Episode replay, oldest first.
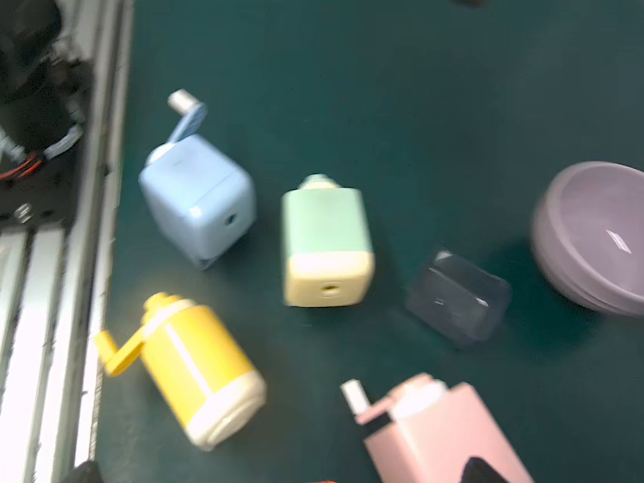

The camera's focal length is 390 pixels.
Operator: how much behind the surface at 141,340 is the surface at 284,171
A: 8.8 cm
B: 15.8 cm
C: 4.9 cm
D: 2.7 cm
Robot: B: 15.8 cm
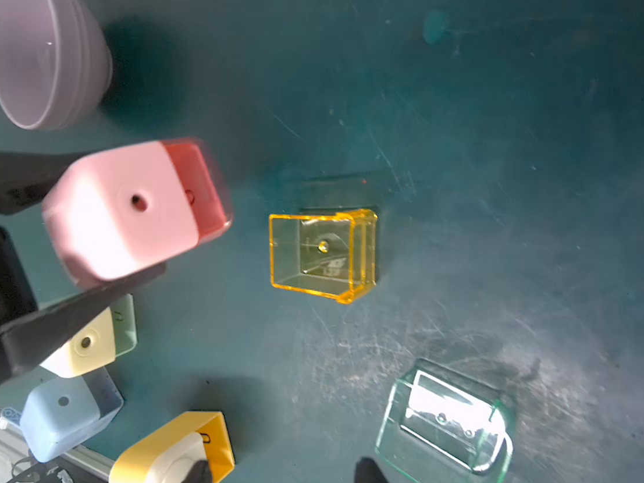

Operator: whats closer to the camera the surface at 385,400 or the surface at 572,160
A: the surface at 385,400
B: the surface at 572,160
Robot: B: the surface at 572,160
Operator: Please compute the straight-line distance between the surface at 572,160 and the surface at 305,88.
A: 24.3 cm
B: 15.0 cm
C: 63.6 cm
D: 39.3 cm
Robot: B: 15.0 cm
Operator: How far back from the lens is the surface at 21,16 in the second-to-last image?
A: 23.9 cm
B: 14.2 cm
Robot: A: 23.9 cm
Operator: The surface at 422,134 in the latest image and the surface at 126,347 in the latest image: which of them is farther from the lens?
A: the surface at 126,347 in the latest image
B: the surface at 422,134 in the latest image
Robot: A: the surface at 126,347 in the latest image
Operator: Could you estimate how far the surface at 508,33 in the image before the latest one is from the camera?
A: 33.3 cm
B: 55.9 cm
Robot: B: 55.9 cm
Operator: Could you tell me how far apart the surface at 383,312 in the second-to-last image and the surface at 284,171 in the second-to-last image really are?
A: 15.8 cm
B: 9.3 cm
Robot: A: 15.8 cm
